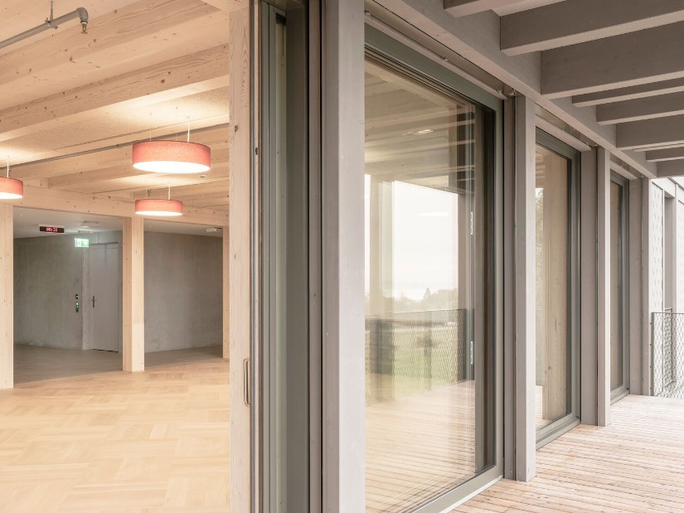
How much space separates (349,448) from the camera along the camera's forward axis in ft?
8.59

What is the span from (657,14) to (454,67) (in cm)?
111

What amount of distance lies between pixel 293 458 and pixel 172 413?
4581mm

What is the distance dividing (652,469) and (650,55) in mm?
2902

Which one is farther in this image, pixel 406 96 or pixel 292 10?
pixel 406 96

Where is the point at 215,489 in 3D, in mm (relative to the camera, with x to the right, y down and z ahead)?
(-887, 1630, 4296)

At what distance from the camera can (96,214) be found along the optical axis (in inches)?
394

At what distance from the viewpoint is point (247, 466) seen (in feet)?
8.38

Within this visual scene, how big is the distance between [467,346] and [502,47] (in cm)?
190

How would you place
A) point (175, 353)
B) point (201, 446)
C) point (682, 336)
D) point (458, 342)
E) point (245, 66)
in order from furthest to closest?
1. point (175, 353)
2. point (682, 336)
3. point (201, 446)
4. point (458, 342)
5. point (245, 66)

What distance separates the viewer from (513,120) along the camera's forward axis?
441 cm

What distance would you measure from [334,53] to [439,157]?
1.37 metres

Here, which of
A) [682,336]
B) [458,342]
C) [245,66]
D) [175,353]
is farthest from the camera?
[175,353]

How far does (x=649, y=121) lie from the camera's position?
5.93 metres

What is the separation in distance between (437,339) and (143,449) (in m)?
3.03

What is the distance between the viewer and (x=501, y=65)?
12.6 ft

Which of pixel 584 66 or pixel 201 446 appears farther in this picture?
pixel 201 446

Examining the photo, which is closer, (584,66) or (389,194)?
(389,194)

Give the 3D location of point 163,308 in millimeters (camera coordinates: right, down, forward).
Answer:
(-4002, 1174, 13842)

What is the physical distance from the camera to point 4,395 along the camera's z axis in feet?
26.4

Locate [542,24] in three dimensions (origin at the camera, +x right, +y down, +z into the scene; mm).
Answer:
(1194, -1381, 3681)

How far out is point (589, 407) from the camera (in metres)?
5.97

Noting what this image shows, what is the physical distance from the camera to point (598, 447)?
508 cm
